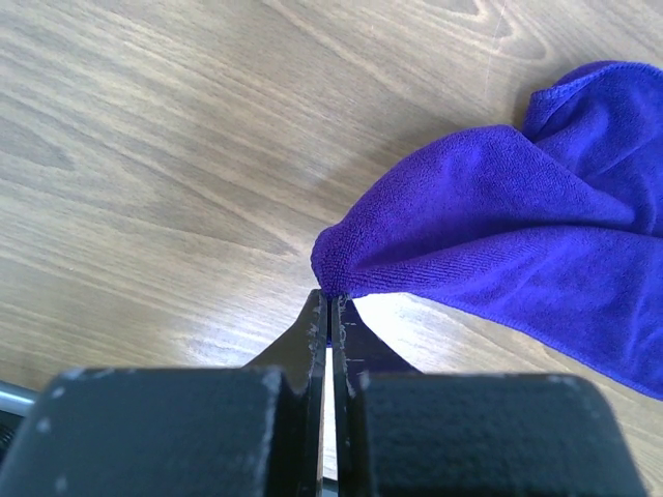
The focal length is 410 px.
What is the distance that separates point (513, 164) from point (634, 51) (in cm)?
11.3

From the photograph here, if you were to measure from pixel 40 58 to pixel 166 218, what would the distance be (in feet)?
0.307

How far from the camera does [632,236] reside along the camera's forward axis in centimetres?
26.4

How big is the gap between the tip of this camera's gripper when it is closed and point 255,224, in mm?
94

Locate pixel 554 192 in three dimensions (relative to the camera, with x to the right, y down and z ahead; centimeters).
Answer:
(13.2, -3.6, 24.2)

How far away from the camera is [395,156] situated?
0.234 m

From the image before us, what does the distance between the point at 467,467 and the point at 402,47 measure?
0.768 feet

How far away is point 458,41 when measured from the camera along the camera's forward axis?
0.228m

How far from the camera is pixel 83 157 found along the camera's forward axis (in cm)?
20.4

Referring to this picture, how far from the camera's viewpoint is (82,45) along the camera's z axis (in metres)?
0.194

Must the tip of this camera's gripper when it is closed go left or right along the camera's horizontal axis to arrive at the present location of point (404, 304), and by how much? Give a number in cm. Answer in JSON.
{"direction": "right", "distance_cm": 4.5}

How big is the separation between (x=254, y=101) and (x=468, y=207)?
0.134 metres

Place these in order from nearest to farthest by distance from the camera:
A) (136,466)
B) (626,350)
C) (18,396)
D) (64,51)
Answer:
(136,466), (64,51), (18,396), (626,350)

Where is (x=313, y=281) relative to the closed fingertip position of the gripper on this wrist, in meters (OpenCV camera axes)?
(-0.011, 0.000, 0.090)

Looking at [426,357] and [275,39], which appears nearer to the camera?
[275,39]

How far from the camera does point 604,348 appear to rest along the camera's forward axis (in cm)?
27.9

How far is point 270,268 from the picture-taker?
23.3 centimetres

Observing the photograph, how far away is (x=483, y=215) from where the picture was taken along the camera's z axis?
0.783 feet

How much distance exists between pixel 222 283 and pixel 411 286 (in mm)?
109

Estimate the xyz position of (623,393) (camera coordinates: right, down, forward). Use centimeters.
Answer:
(21.7, 10.7, 30.2)

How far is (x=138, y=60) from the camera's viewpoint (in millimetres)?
200

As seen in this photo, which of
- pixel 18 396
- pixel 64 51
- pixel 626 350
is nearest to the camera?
pixel 64 51

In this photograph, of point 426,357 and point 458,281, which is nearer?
point 458,281

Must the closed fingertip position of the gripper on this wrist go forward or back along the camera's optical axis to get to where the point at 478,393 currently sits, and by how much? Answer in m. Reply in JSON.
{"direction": "back", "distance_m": 0.116}

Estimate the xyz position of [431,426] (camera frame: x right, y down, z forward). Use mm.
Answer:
(8, 14, 32)

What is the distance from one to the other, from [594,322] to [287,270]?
213mm
